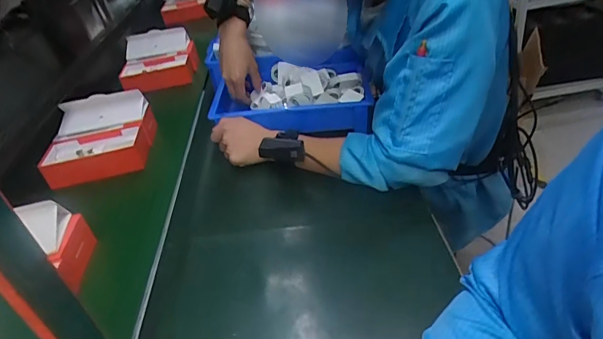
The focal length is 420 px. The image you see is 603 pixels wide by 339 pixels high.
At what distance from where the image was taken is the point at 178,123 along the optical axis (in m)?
1.186

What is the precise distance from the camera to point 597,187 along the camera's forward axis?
261 millimetres

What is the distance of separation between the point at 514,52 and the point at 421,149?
0.764ft

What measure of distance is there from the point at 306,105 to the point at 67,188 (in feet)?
1.567

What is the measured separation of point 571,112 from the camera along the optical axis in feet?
7.094

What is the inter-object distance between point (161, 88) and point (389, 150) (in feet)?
2.469

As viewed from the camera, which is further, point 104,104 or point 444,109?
point 104,104

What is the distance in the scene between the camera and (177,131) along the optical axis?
120.0 cm

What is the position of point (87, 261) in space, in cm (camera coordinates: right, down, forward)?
(-31.6, 13.6, 62.4)

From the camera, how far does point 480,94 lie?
0.620 meters

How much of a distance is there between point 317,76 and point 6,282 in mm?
699

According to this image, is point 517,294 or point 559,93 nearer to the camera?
point 517,294

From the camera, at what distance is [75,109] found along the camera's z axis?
855 mm

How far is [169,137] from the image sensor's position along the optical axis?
120.5 centimetres

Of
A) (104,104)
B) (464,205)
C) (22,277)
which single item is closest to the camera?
(22,277)

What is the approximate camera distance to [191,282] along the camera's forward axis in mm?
541

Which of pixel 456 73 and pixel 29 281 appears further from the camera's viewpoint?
pixel 456 73

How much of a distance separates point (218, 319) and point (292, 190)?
0.264 meters

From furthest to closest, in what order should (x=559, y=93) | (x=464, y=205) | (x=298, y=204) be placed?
(x=559, y=93) > (x=464, y=205) > (x=298, y=204)

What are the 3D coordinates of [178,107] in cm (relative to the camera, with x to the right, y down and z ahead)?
(-33.9, -17.2, 116.5)

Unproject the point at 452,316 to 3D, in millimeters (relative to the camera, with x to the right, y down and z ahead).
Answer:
(135, 132, 380)

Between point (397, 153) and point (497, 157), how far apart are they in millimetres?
460

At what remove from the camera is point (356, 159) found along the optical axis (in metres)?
0.658
